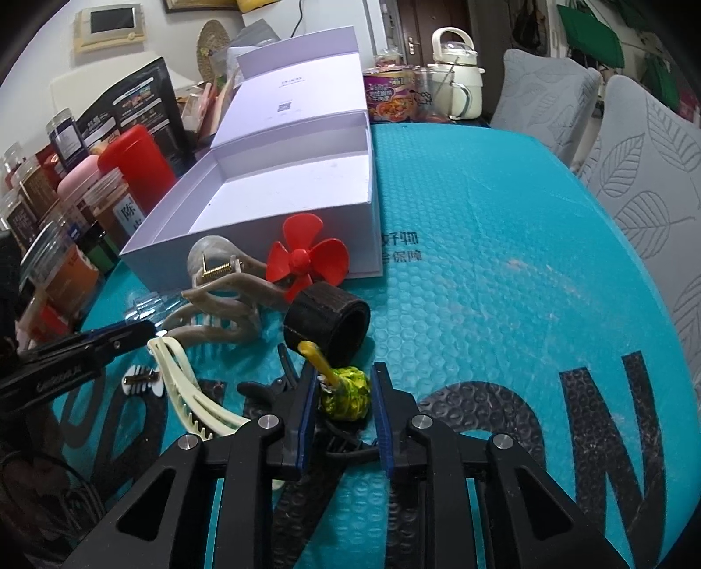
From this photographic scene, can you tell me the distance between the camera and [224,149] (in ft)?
1.010

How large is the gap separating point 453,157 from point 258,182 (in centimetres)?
24.2

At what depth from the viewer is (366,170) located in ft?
0.909

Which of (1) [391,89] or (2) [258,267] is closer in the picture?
(2) [258,267]

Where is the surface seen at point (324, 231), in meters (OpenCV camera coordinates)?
(-0.011, -0.039, 0.152)

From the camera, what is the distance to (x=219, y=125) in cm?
35.1

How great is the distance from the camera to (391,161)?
28.3cm

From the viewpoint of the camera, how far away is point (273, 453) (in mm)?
66

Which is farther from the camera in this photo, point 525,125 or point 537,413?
point 525,125

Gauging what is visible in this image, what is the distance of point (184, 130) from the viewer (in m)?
0.358

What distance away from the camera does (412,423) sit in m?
0.074

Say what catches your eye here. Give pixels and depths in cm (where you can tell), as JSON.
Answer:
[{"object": "small black-and-white striped clip", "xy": [143, 380], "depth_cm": 15.9}, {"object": "red propeller", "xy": [305, 258], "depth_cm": 14.0}, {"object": "teal bubble-wrap tabletop", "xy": [504, 307], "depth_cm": 14.9}, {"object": "black ring", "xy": [329, 322]}]

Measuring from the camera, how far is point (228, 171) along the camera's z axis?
33.5 cm

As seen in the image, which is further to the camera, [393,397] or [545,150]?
[545,150]

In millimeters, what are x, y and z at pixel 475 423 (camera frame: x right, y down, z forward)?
(66, 62, 113)

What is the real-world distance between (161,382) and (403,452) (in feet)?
0.570

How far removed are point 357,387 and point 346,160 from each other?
0.920 ft

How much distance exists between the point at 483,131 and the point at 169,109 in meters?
0.522
